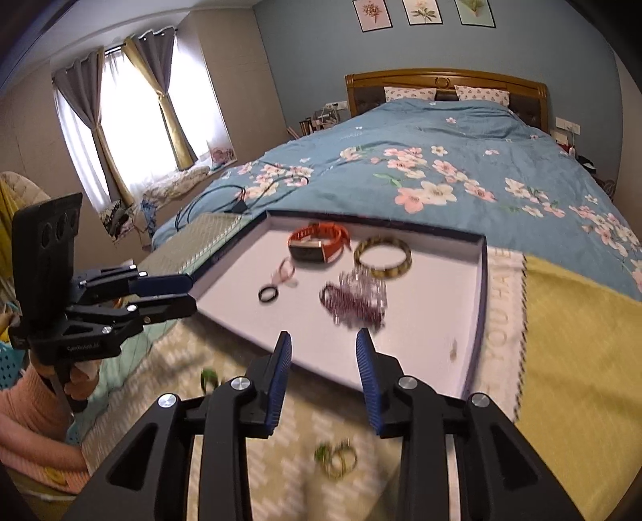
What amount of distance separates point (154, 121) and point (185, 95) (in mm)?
424

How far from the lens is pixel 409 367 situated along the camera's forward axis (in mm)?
169

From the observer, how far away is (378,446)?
13.1cm

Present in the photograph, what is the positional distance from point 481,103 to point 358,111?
1.172m

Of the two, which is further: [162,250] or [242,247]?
[162,250]

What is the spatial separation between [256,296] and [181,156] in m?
2.553

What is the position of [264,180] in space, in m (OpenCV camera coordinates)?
(-0.231, -0.390, 0.913)

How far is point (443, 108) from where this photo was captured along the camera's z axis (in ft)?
4.213

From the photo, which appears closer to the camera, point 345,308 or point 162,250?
point 345,308

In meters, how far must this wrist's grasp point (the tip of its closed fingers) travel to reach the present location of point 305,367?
0.038

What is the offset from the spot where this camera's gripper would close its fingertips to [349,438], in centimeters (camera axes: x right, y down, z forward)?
(1.7, 7.2, 1.1)

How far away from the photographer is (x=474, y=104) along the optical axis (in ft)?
3.793

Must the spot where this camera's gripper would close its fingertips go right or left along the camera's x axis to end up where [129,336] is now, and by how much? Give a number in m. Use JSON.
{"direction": "left", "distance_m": 0.130}

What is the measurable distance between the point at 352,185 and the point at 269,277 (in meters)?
0.354

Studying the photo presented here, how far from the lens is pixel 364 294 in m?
0.216

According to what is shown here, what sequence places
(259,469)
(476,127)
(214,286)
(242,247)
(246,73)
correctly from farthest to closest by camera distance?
(246,73), (476,127), (242,247), (214,286), (259,469)

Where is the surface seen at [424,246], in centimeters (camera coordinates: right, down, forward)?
(11.3, -3.4, 25.6)

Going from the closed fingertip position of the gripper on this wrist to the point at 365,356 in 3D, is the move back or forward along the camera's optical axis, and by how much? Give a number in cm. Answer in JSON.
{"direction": "back", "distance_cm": 3.0}

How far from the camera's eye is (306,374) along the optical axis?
17.3 centimetres

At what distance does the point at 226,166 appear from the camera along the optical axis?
2184mm

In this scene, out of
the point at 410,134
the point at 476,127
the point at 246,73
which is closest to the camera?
the point at 410,134

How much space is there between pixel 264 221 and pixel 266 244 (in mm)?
44

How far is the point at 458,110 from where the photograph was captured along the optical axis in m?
1.232

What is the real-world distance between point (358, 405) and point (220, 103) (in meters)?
2.652

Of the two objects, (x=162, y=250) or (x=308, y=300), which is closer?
(x=308, y=300)

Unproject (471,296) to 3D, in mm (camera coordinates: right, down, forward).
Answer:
(139, 18, 200)

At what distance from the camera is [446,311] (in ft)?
0.644
